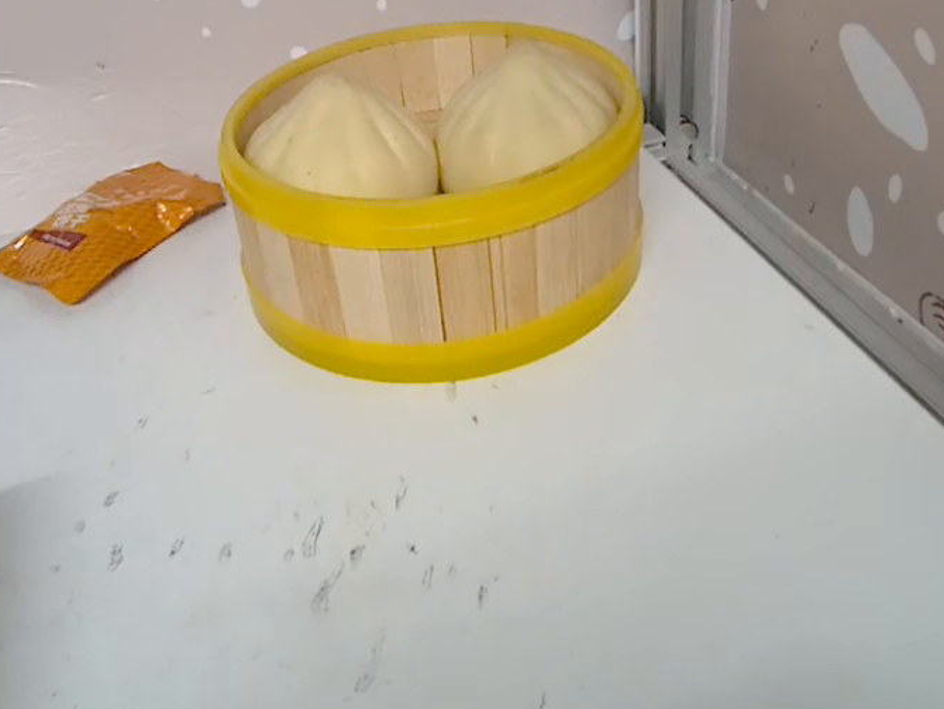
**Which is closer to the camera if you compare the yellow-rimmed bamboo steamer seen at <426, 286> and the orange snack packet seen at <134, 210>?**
The yellow-rimmed bamboo steamer

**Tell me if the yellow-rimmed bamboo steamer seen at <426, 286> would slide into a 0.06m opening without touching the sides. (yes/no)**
No

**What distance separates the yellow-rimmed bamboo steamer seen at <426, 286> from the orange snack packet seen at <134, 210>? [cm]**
18.3cm

